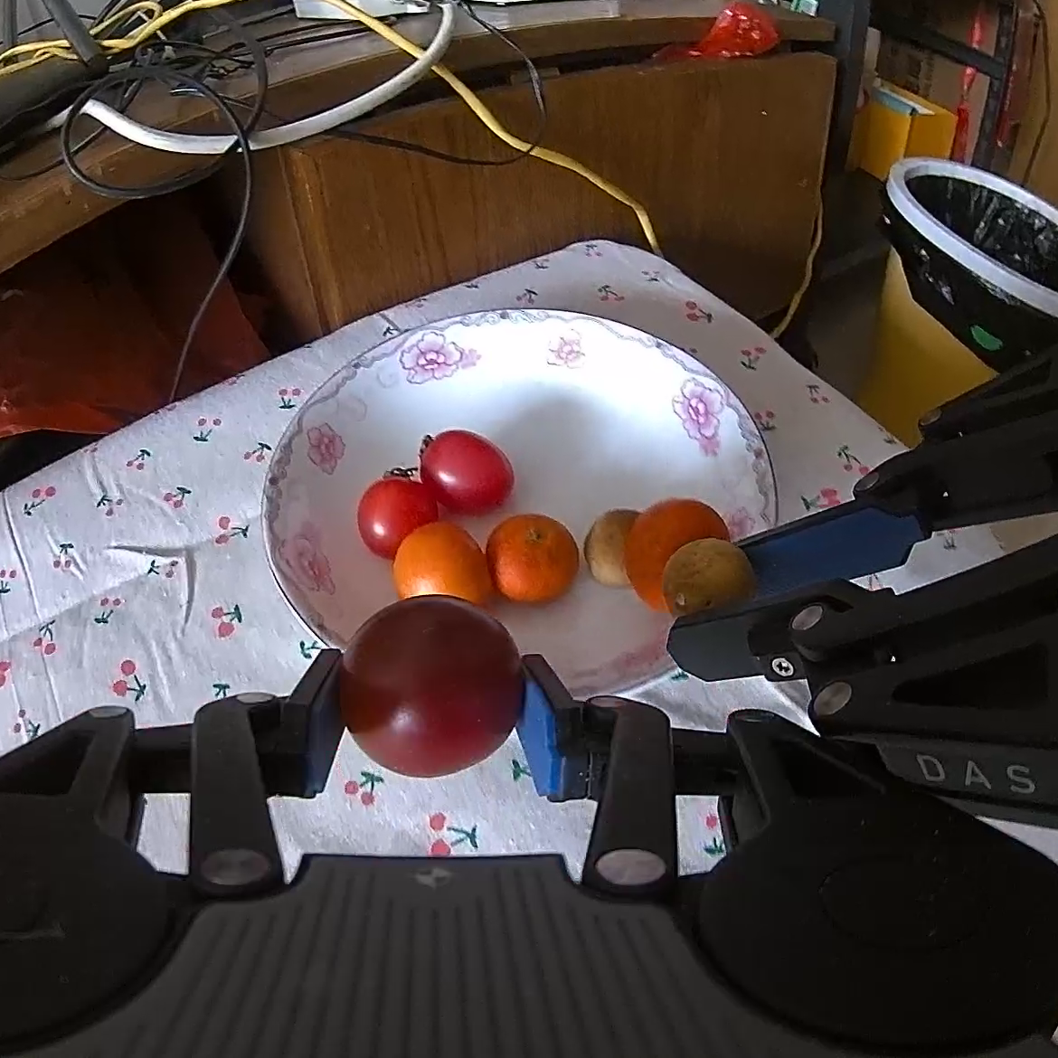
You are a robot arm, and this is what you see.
Trimming one side off the image so that the part of the cherry-print cloth near [3, 569] is cut out, which side goes, the right or left?
A) right
B) left
B
To carry something from the dark red round fruit near [431, 679] over to the brownish fruit near [610, 547], which direction in the camera image does the arm travel, left or right?
A) left
B) right
B
A helper must lay a rope straight from the camera to one object. Which requires the shortest rope, the dark red round fruit near [431, 679] or the brownish fruit near [610, 547]?
A) the brownish fruit
B) the dark red round fruit
B
Cropping away the half of the image without the part of the cherry-print cloth near [3, 569], which half would be kept, right or left?
A) left
B) right
A
Suppose both were swapped for identical balls at the same spots. Which ball would appear tinier, the dark red round fruit near [431, 679] or the brownish fruit near [610, 547]?
A) the dark red round fruit
B) the brownish fruit
B
